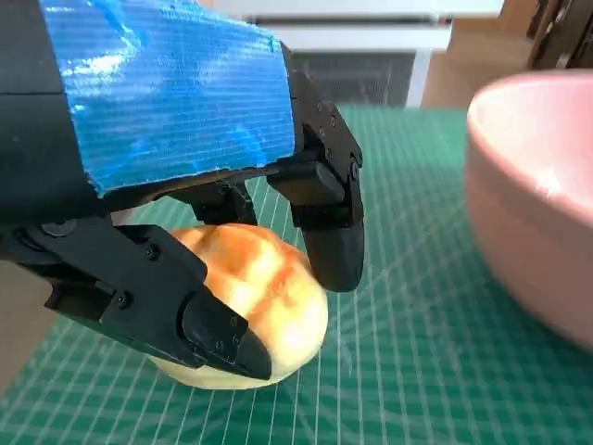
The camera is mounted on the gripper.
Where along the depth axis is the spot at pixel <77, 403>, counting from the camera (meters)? 0.162 m
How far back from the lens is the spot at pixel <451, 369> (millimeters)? 175 mm
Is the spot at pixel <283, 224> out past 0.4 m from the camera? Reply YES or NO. NO
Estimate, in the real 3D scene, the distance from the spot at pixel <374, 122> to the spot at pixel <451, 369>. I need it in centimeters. 29.1 cm
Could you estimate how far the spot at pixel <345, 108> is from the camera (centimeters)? 43.3 cm
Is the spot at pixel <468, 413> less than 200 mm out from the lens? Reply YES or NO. YES
